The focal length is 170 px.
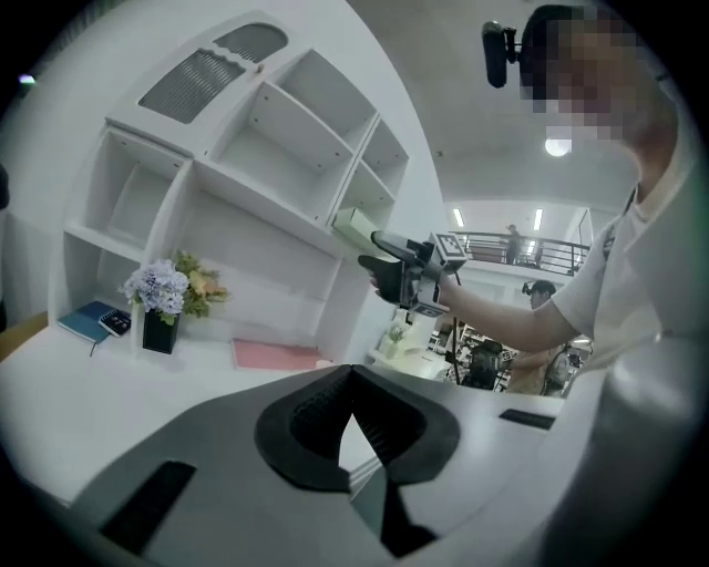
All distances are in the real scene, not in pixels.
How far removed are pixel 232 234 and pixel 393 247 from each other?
0.566 m

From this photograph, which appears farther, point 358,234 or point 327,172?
point 327,172

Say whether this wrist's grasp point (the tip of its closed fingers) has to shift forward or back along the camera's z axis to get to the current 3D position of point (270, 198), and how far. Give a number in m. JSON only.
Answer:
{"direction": "forward", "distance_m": 0.265}

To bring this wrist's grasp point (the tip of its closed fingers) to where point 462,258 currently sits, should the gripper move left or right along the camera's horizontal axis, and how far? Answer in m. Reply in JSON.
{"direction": "right", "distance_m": 0.196}

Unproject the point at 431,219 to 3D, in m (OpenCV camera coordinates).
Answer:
(0.786, -0.641, 1.495)

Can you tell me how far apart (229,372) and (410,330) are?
1.553 m

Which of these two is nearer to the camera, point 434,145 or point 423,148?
point 423,148

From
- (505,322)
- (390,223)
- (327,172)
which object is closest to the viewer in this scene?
(505,322)

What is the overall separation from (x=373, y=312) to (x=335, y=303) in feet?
1.340

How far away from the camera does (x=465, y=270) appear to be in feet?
11.487

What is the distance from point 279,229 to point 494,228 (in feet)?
17.133

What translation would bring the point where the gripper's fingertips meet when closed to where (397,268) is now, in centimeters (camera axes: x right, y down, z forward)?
(8.5, -8.7, 22.2)

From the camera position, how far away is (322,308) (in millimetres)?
846

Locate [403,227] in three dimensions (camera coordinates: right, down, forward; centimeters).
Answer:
(38.6, -42.4, 116.9)

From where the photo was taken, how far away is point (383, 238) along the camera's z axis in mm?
266

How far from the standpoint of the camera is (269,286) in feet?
2.114

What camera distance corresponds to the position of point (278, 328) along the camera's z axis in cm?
69.9

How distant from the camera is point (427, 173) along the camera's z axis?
1.324 meters

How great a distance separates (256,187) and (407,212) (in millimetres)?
1095

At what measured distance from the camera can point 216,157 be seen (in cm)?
37.3

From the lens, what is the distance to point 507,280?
279.6cm

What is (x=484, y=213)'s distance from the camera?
3696 millimetres

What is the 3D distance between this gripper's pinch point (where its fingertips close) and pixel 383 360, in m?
1.107

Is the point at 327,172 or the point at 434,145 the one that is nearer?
the point at 327,172

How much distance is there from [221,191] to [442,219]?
2029 millimetres

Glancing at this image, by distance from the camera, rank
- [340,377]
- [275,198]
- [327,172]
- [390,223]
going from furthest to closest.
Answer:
[390,223], [327,172], [275,198], [340,377]

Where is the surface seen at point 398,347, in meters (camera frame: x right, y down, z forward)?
(0.335, 0.446, 1.134)
